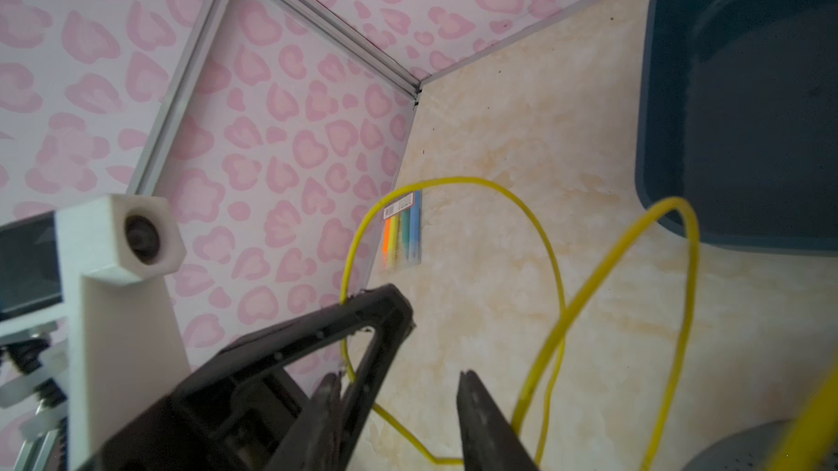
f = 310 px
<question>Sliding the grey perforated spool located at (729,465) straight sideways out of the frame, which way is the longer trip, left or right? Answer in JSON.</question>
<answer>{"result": "left"}</answer>
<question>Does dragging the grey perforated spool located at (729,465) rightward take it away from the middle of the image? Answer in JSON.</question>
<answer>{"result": "yes"}</answer>
